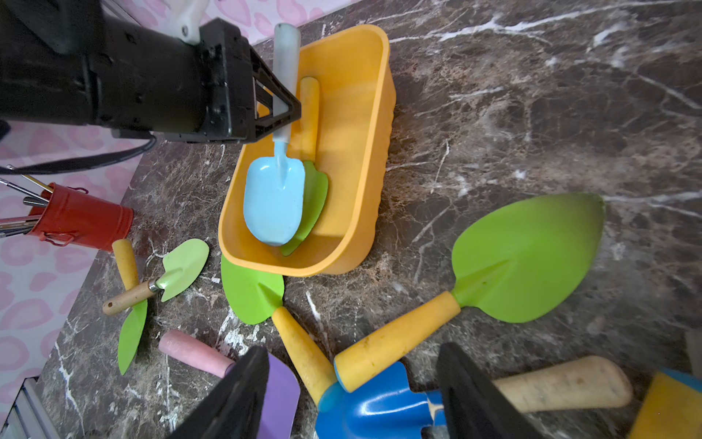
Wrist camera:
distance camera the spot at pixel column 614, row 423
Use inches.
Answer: Estimated at 5.5 inches.
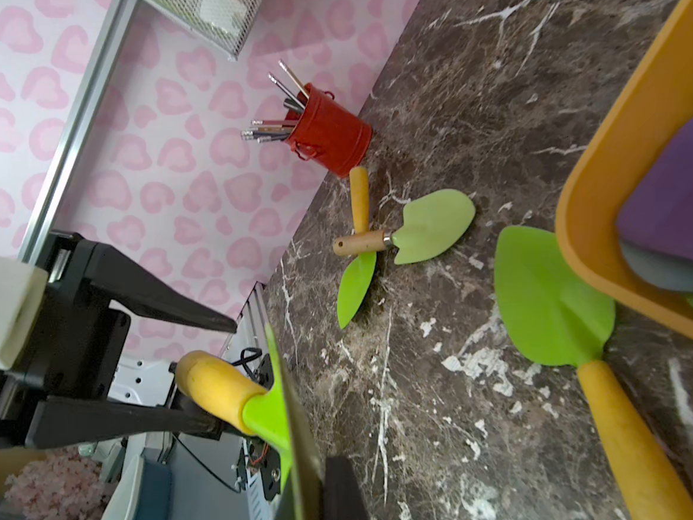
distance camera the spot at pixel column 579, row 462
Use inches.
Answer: Estimated at 9.5 inches.
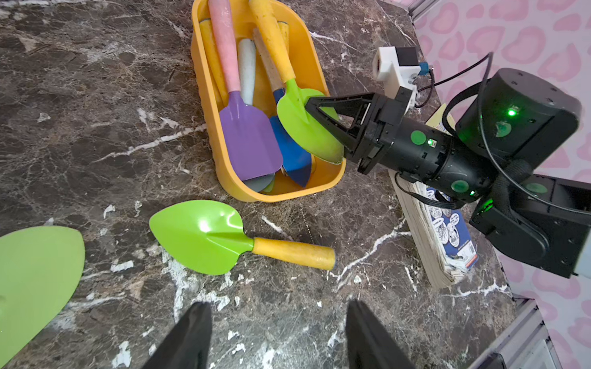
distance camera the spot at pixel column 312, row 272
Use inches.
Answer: Estimated at 14.0 inches.
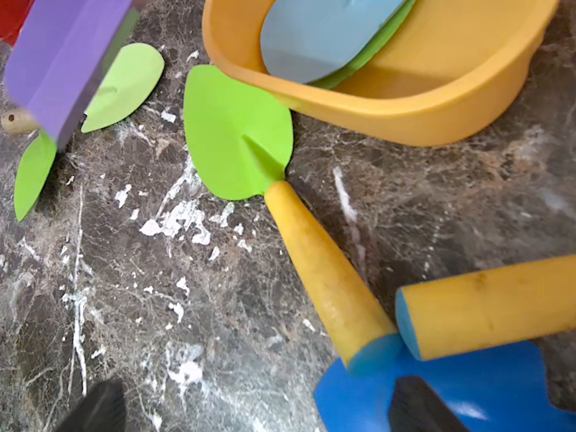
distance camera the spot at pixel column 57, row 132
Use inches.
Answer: Estimated at 4.7 inches.
